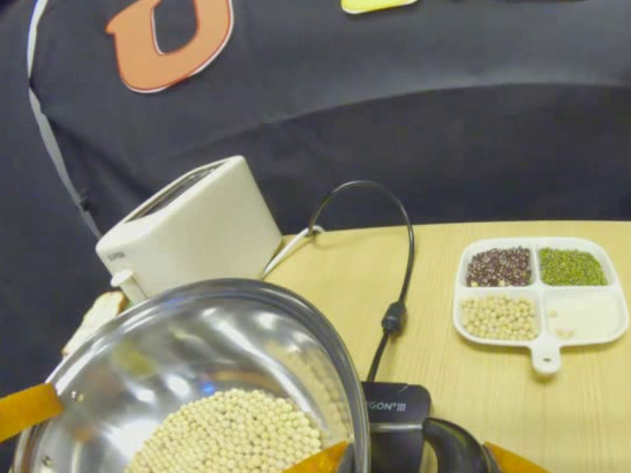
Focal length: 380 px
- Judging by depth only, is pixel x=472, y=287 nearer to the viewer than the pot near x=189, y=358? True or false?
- false
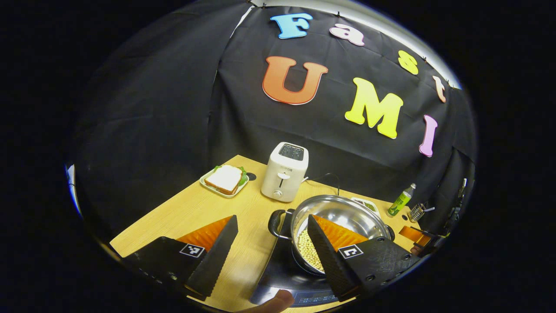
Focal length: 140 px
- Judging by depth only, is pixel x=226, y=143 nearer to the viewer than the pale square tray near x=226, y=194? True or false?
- false
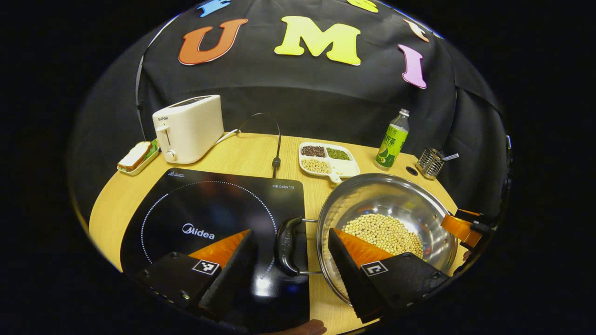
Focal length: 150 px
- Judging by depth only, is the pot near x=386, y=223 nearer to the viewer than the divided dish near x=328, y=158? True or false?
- true
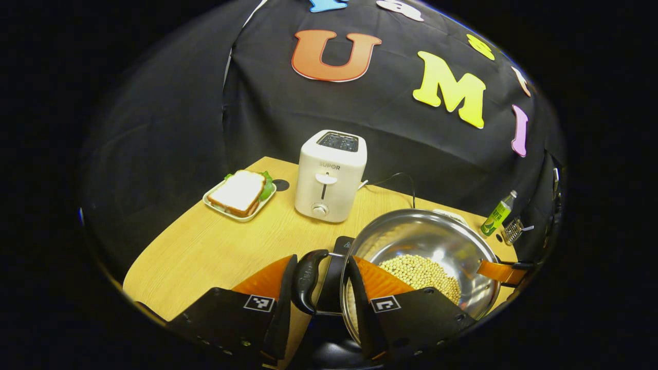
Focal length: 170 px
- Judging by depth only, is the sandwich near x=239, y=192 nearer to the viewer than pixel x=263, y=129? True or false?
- true
